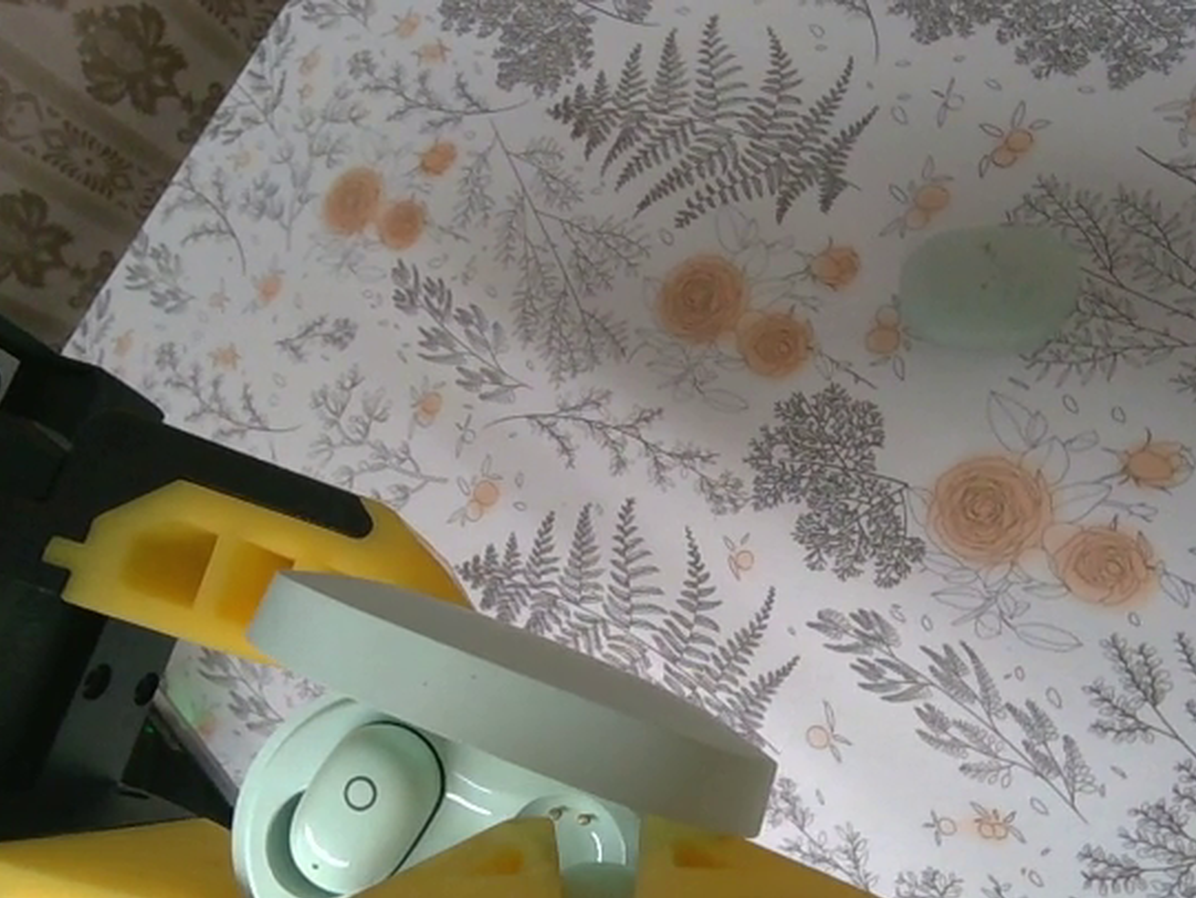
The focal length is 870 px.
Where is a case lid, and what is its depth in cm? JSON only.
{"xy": [436, 664], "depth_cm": 8.1}
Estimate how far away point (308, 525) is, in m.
0.118
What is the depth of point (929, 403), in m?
0.329
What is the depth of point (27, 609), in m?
0.128
